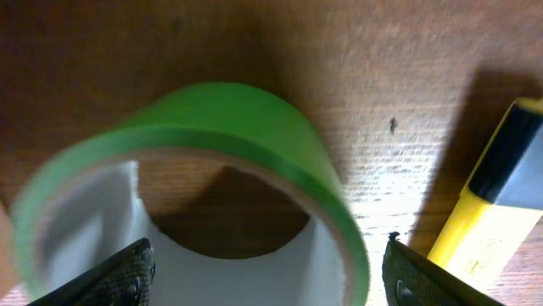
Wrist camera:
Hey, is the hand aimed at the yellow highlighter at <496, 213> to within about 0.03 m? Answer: no
